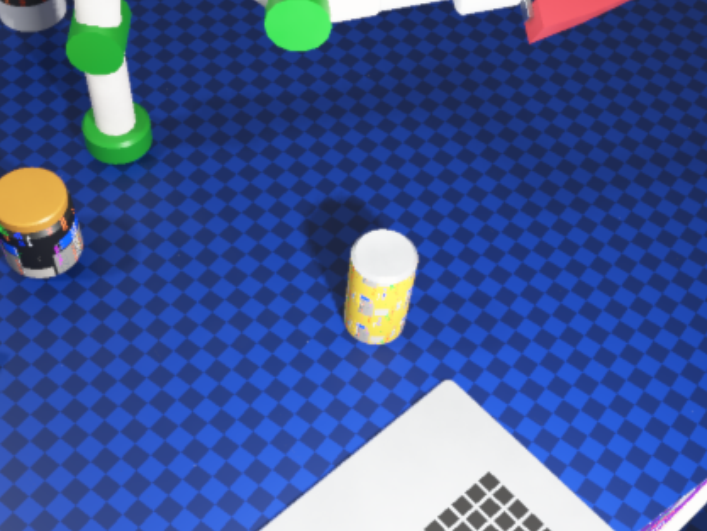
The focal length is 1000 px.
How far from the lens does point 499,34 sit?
53.71 inches

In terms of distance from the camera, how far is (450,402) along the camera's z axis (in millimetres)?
1020

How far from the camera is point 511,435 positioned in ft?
3.298

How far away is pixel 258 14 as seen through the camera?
4.452ft

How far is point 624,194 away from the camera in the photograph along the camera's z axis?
1.216m

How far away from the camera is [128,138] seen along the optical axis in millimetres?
1168

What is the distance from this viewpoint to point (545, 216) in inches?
46.77

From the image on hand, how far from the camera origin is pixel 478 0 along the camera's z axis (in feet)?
3.116

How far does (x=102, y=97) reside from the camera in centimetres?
112.0
